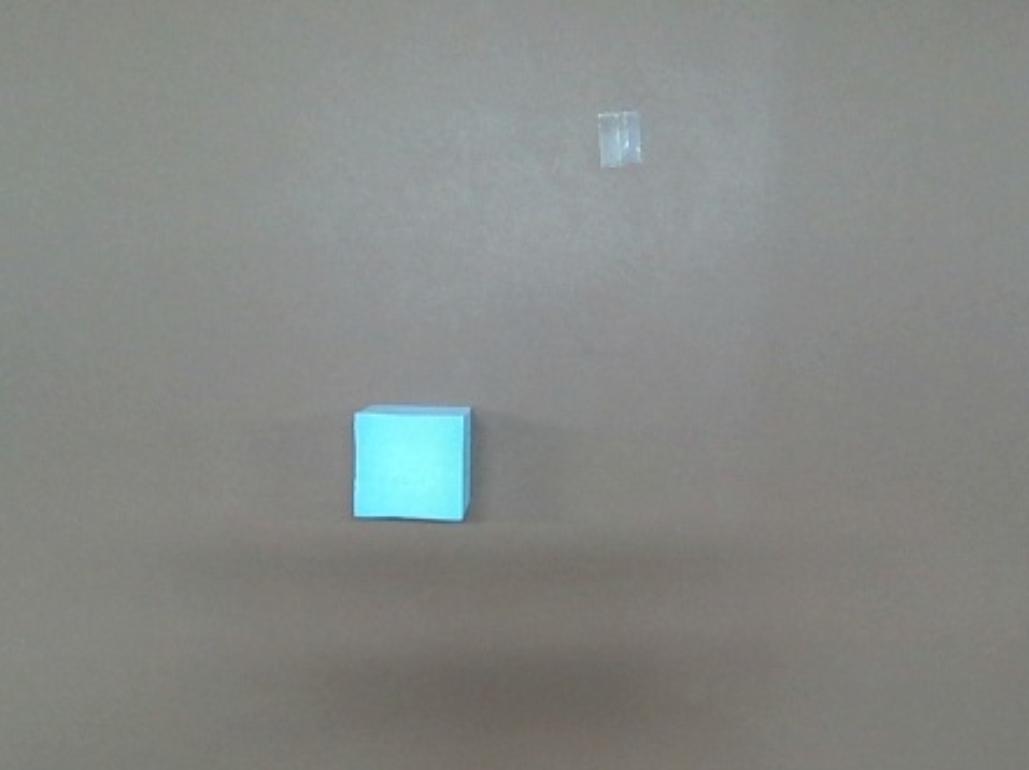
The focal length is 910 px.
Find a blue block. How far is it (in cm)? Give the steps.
Position in the image: (413, 452)
Opposite edges: (355, 462), (469, 462)
Apparent size = 469 − 355 = 114 px
True size ≈ 6.6 cm
Distance = focal length × true size / apparent size = 910 × 6.6 / 114 = 52.7 cm
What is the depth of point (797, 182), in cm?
52.8
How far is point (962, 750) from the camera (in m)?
0.612
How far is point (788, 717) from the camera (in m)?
0.606
